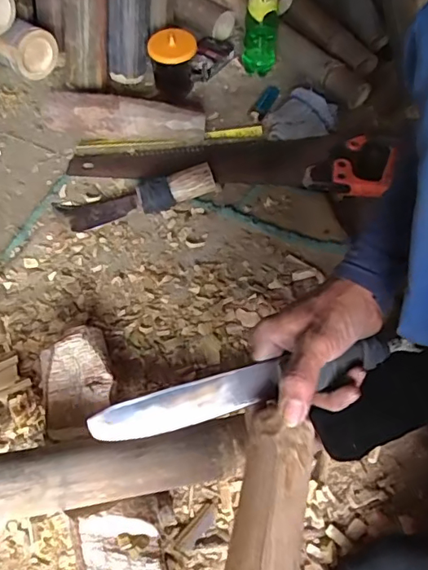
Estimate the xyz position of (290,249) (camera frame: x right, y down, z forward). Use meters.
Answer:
(0.104, -0.049, 0.696)

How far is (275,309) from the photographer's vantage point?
65.6 centimetres

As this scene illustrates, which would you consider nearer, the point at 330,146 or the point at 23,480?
the point at 23,480

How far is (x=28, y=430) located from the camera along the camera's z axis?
22.91 inches

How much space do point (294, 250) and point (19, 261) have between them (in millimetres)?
370

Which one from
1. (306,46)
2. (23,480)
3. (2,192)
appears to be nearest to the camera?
(23,480)

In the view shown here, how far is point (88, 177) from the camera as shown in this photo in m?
0.77

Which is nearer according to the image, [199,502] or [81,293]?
[199,502]

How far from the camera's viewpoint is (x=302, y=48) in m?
0.84

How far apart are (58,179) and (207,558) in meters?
0.54

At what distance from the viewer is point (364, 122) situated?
0.81 m

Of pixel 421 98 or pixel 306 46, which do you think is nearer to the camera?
pixel 421 98

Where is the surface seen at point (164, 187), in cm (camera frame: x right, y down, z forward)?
(-6.9, -13.6, 70.7)

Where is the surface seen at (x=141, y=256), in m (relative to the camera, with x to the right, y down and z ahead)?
(-0.099, -0.040, 0.702)

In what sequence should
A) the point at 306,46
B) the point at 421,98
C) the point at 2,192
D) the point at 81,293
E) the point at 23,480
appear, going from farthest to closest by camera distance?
the point at 306,46
the point at 2,192
the point at 81,293
the point at 23,480
the point at 421,98

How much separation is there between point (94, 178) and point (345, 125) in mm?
407

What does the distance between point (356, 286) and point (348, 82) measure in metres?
0.53

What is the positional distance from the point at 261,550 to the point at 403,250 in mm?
249

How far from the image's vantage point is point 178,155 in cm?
79.1

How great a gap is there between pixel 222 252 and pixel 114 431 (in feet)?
1.12

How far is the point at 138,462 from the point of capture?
1.559 ft

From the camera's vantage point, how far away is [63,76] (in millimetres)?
892

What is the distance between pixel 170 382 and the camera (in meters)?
0.61
